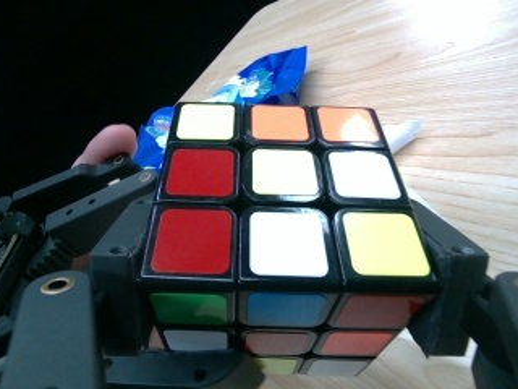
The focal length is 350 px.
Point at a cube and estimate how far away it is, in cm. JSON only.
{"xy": [284, 172], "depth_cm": 8.3}
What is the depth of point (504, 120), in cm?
19.0
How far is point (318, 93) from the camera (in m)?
0.329
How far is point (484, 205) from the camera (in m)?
0.167
